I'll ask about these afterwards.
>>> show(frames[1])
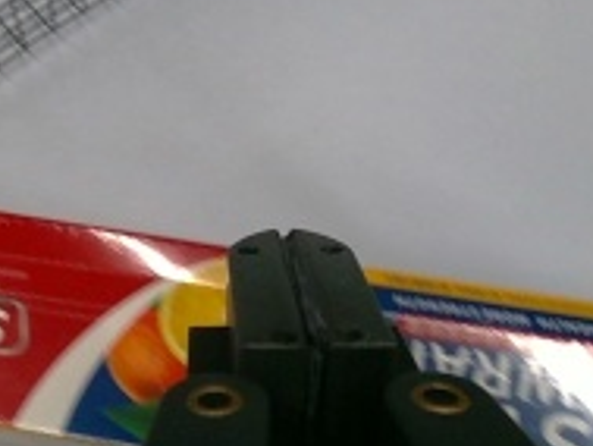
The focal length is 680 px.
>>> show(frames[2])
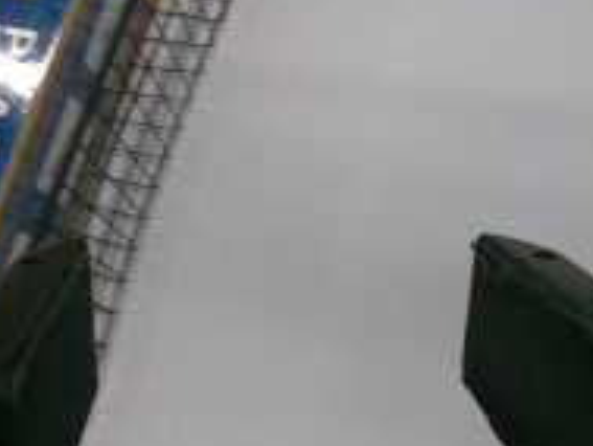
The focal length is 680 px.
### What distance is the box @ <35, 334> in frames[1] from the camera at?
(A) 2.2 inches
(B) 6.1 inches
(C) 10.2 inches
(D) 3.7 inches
(B)

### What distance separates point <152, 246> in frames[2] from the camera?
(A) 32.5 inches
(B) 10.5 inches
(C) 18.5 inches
(B)

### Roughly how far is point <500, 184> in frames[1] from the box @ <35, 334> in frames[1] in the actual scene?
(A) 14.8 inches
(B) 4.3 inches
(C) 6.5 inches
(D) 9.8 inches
(C)

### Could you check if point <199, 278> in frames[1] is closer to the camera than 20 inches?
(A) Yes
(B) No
(A)

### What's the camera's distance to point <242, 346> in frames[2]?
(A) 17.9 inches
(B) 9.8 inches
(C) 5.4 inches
(B)

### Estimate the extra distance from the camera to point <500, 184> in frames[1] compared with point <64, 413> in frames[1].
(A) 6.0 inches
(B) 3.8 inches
(B)

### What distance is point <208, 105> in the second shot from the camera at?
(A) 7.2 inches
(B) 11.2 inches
(B)

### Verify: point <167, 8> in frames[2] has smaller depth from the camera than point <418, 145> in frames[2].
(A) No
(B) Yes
(A)

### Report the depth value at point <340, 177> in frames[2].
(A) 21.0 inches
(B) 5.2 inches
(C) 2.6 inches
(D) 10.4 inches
(D)

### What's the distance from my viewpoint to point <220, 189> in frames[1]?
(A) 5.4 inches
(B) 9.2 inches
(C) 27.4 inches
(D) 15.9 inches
(B)

